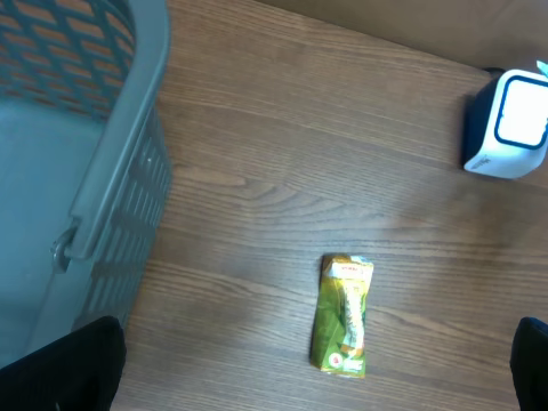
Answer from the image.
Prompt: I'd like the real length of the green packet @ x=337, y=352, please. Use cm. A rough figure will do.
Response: About 13 centimetres

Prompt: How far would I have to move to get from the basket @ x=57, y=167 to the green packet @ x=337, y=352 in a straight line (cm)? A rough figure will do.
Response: About 39 centimetres

